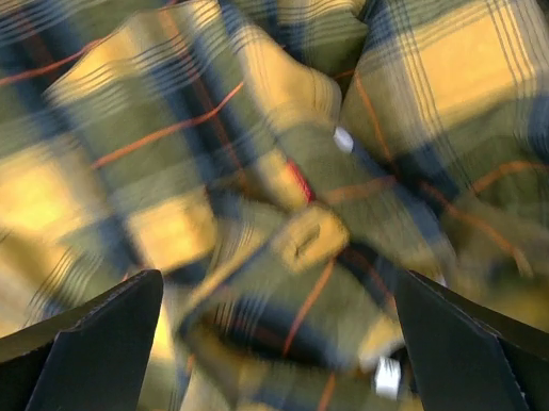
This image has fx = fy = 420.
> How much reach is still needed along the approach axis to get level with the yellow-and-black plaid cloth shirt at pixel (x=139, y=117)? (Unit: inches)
Around 4.9 in to go.
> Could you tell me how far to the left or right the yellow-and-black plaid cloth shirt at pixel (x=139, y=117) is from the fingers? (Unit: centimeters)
Approximately 8.1 cm left.
